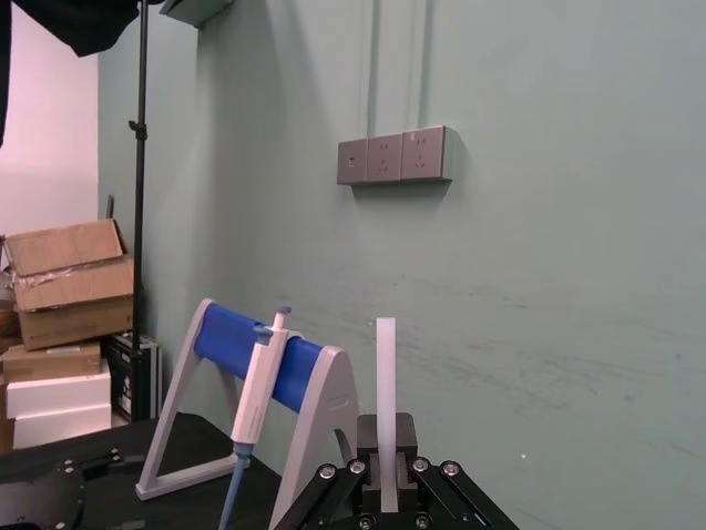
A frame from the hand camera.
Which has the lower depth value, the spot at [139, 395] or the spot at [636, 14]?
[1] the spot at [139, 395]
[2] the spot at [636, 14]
2
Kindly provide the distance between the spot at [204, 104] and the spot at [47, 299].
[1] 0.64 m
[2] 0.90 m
2
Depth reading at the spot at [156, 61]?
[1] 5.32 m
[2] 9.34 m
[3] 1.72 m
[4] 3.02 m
3
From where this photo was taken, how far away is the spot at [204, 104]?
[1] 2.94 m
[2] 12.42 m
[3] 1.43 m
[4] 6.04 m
3
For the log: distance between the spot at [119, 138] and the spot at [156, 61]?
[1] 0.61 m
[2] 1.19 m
1
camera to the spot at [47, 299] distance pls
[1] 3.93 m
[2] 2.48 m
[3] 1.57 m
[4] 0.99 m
3
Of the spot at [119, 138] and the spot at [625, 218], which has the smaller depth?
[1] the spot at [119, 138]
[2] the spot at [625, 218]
2
